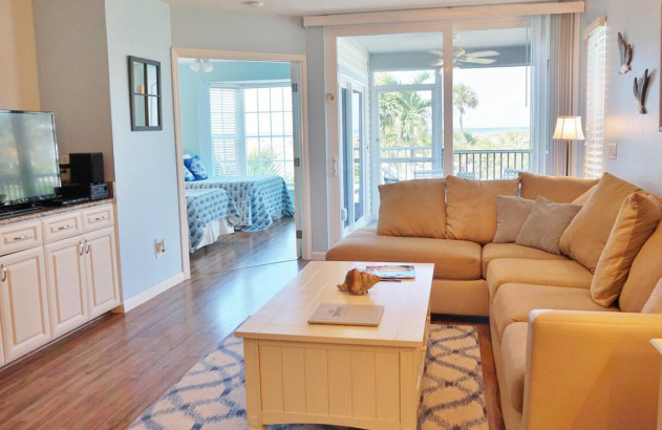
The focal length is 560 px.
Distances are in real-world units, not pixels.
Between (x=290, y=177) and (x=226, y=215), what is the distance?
1932mm

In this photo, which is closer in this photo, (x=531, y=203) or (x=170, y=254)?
(x=531, y=203)

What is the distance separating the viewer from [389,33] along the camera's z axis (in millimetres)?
5271

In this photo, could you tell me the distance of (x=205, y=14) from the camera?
5.10m

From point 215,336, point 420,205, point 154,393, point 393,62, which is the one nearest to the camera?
point 154,393

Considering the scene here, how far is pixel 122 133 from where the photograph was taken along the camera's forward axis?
4.19m

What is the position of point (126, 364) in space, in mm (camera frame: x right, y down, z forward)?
(-1193, 871, 3299)

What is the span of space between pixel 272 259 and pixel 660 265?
4.15m

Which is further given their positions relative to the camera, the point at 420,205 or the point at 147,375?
the point at 420,205

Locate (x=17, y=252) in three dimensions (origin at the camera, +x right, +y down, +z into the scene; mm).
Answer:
(-1825, 215, 3279)

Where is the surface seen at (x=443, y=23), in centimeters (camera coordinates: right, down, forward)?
(106, -180, 517)

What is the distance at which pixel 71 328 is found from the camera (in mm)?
3729

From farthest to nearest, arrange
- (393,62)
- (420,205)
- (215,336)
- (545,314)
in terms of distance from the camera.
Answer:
(393,62) > (420,205) > (215,336) > (545,314)

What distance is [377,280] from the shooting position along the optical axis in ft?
9.12

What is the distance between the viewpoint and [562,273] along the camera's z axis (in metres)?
3.13

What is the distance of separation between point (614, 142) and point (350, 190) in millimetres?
2821

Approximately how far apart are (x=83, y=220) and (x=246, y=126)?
533cm

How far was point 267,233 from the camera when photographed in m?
7.35

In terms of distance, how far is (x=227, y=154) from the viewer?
8998mm

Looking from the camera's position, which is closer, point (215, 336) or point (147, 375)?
point (147, 375)

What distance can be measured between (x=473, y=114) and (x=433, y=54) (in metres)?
0.73

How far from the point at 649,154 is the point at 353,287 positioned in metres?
2.00

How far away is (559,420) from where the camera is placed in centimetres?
180
